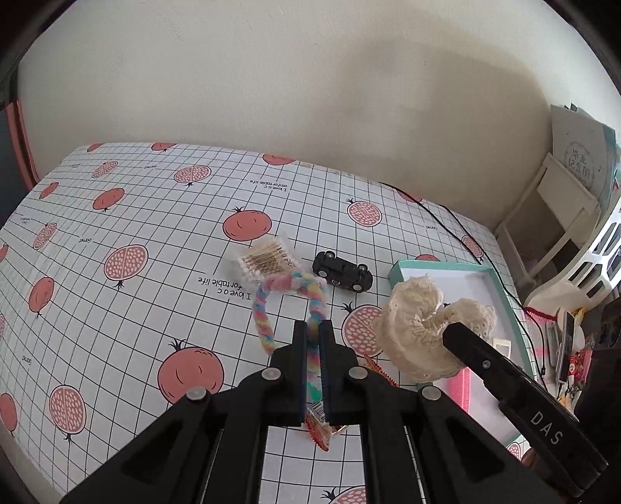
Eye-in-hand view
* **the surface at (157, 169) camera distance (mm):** 379
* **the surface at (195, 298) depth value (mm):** 247
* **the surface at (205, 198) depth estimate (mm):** 348
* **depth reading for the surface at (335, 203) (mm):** 399
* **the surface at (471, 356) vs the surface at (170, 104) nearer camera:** surface at (471, 356)
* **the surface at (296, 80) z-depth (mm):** 388
